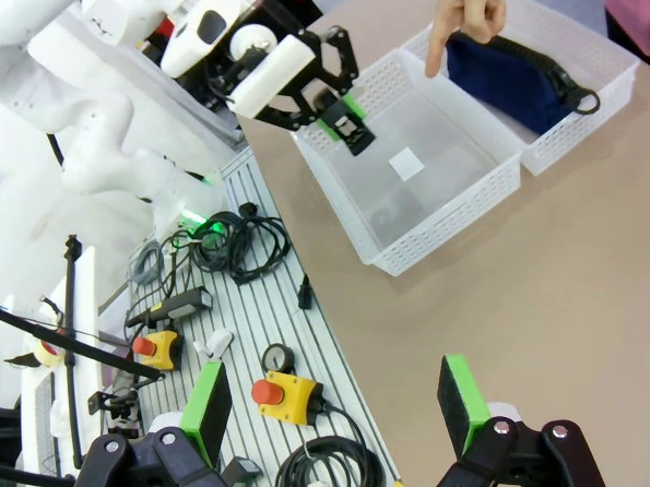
* **camera-to-yellow emergency-stop box at x=290, y=400 distance:** 574 mm.
* **the spot at pixel x=122, y=387 camera range:** 804 mm.
* **range to the spot at pixel x=229, y=30:** 309 mm.
